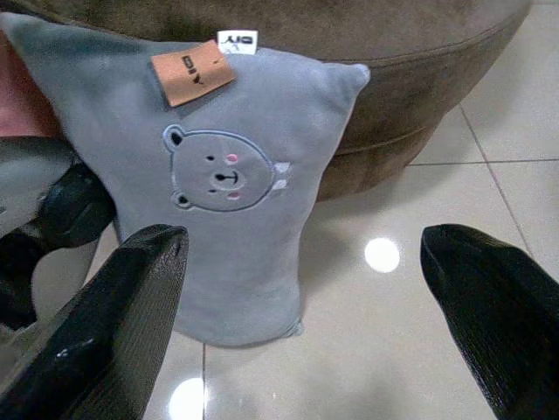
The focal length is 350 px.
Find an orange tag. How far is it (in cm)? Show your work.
Pixel: (189, 73)
Opposite edges: (161, 83), (224, 56)
Size in pixels = sqrt((224 - 161)^2 + (83 - 56)^2) = 69 px
Physical size: about 4.6 cm
Distance from the camera = focal length * physical size / size in pixels = 350 * 4.6 / 69 = 23.3 cm
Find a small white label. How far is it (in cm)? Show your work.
Pixel: (231, 41)
Opposite edges: (217, 42), (257, 42)
Size in pixels = 257 - 217 = 40 px
Physical size: about 2.8 cm
Distance from the camera = focal length * physical size / size in pixels = 350 * 2.8 / 40 = 24.5 cm
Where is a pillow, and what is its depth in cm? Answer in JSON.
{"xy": [225, 165], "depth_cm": 25.7}
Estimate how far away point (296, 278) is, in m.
0.46
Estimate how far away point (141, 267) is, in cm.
7.1
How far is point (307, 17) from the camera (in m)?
0.29
